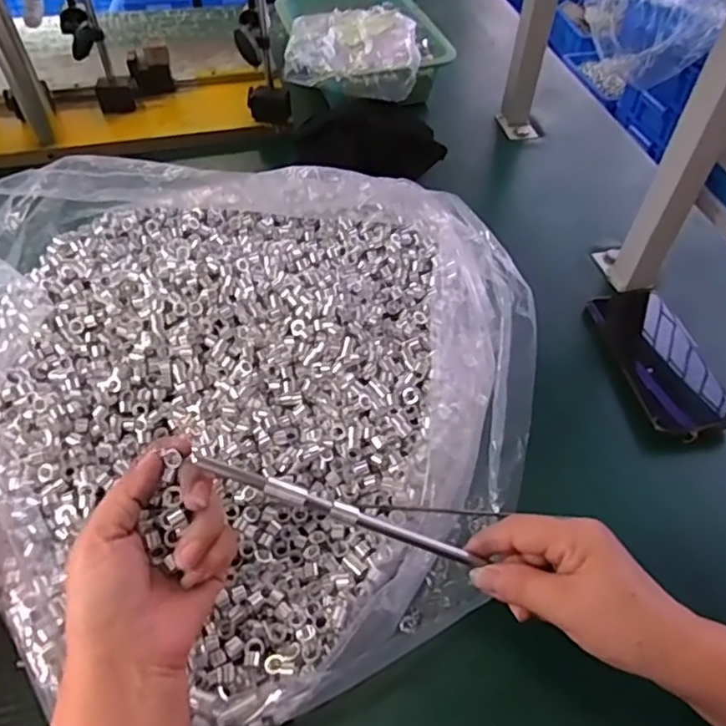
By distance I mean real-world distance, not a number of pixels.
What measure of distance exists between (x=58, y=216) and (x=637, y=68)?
1.307 metres

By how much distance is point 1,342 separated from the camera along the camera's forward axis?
1.638 feet

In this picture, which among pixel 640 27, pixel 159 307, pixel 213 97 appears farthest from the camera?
pixel 640 27

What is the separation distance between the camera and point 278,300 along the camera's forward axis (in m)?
0.517

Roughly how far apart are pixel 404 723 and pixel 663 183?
0.457 metres

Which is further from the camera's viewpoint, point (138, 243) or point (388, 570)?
point (138, 243)

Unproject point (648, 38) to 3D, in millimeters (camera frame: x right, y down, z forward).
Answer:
(630, -717, 1296)

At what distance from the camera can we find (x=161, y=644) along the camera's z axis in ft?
1.092

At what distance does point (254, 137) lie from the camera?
2.502 feet

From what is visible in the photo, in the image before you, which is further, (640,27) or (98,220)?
(640,27)

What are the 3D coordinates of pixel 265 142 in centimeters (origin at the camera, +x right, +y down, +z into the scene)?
(-12.3, -27.8, 75.5)

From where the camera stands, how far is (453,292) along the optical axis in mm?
528

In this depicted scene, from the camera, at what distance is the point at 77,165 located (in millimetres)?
475

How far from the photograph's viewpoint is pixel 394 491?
1.467ft

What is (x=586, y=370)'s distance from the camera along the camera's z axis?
0.563m

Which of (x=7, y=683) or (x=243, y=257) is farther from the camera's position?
(x=243, y=257)

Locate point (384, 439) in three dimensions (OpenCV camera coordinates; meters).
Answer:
(0.017, 0.057, 0.467)

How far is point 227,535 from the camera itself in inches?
14.54

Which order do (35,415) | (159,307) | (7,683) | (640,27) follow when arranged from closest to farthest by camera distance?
(7,683), (35,415), (159,307), (640,27)

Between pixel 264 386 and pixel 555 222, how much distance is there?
404 millimetres

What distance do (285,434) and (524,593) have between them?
0.686 ft

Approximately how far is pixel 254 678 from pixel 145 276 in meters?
0.321

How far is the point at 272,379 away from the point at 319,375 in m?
0.040
